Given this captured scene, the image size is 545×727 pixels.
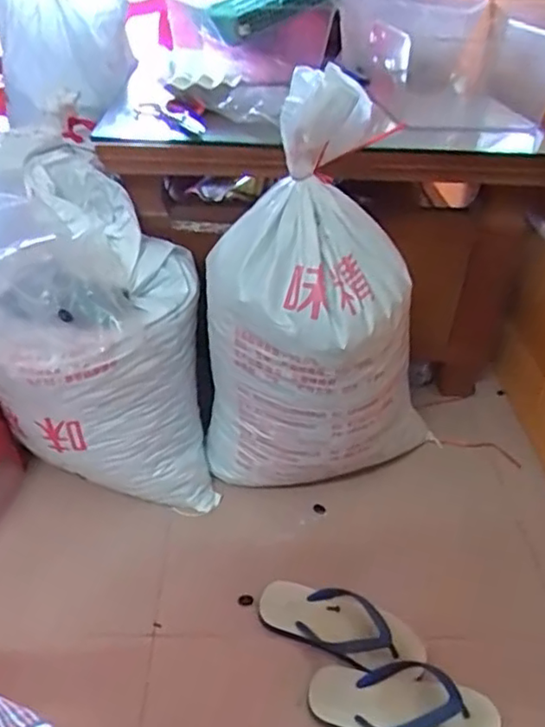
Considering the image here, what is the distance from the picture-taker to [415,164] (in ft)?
3.108

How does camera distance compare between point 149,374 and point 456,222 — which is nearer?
point 149,374

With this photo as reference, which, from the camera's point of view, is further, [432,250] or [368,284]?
[432,250]

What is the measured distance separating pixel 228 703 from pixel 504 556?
0.485 m

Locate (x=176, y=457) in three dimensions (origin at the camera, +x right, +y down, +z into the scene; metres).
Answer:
(-0.155, 0.152, 1.019)

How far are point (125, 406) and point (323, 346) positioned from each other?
321mm

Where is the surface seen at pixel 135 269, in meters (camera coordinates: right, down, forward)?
(-0.209, -0.143, 0.964)

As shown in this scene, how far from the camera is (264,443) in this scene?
989mm

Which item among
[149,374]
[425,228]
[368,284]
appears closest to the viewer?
[368,284]

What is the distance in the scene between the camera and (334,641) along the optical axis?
2.782ft

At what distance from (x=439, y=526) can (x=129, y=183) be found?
0.758 metres

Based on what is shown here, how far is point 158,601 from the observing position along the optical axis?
1069 mm

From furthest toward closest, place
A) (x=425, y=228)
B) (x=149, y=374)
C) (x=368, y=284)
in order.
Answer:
(x=425, y=228), (x=149, y=374), (x=368, y=284)

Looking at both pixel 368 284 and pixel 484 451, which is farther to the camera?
pixel 484 451

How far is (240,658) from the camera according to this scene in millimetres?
842

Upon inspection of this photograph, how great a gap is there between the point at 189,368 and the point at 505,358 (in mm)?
637

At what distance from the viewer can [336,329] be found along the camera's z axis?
2.747 feet

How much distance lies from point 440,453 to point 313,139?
0.619 meters

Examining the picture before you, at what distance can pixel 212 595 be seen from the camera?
104.5 cm

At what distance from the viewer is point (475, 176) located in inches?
39.26

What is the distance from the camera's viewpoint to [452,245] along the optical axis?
107.3 cm

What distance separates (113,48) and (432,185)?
0.655m

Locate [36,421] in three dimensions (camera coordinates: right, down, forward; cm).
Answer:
(-35.1, 8.6, 93.9)
